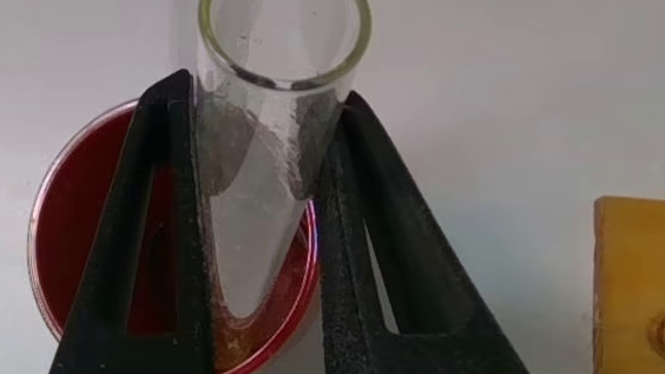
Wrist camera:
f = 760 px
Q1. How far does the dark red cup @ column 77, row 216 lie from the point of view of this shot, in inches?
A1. About 8.8 inches from the camera.

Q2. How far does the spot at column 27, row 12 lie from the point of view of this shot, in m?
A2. Its depth is about 0.321 metres.

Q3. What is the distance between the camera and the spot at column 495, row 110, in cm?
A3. Estimated at 30.1 centimetres.

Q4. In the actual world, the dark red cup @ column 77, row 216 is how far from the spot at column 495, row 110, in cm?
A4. They're about 16.2 centimetres apart.

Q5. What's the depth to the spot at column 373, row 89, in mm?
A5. Close to 305 millimetres.

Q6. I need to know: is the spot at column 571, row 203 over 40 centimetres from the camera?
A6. No

